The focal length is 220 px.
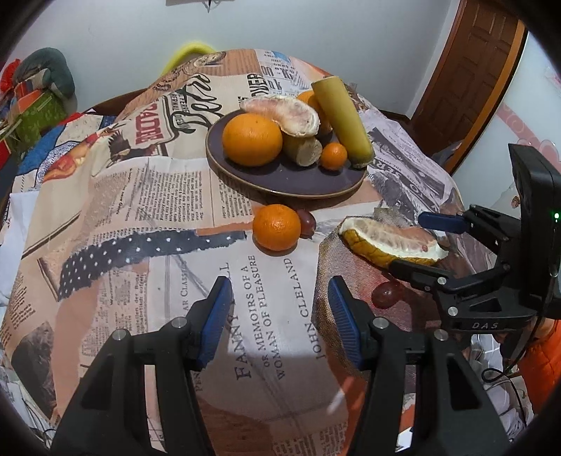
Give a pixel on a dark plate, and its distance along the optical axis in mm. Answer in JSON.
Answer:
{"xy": [280, 182], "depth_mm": 215}

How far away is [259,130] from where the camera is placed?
0.193 m

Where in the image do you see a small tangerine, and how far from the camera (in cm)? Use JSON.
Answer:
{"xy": [334, 157], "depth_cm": 22.4}

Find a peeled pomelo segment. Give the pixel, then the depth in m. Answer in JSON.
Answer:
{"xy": [284, 114], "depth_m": 0.211}

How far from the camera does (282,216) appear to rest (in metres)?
0.158

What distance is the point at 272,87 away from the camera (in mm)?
416

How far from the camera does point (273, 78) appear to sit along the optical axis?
17.39 inches

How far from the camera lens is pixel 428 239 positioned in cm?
18.1

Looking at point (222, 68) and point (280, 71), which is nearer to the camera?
point (222, 68)

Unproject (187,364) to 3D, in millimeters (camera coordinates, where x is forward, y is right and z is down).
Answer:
(61, -34, 50)

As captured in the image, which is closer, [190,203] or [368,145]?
[190,203]

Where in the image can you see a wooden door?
[466, 77]

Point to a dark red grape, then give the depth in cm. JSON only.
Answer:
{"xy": [306, 221], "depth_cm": 17.8}

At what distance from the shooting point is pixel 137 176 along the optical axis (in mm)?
177

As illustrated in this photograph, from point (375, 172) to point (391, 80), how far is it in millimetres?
2015

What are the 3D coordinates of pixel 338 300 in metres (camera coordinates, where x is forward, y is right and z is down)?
(0.094, 0.026, 0.035)

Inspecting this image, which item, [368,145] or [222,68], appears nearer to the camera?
[368,145]

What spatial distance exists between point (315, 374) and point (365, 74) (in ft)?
6.663

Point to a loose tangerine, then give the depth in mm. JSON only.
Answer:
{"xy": [276, 227], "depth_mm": 154}

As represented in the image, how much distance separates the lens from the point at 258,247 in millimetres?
169

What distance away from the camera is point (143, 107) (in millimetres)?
370

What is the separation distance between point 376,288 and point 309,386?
8.8 cm

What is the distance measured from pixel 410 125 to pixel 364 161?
2.346 meters
